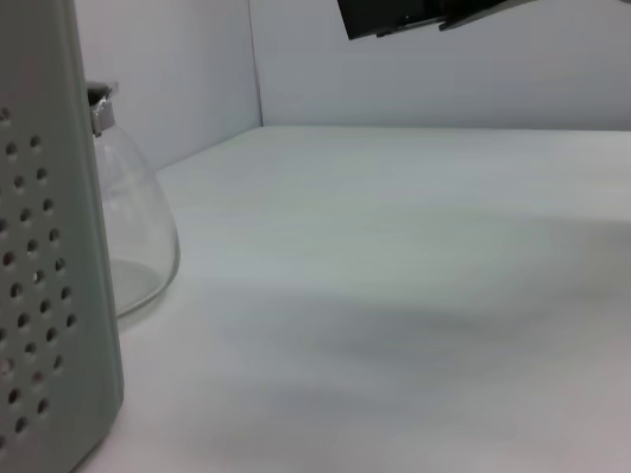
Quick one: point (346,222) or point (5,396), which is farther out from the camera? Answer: point (346,222)
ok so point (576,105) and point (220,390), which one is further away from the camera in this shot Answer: point (576,105)
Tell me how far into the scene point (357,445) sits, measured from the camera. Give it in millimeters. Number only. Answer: 268
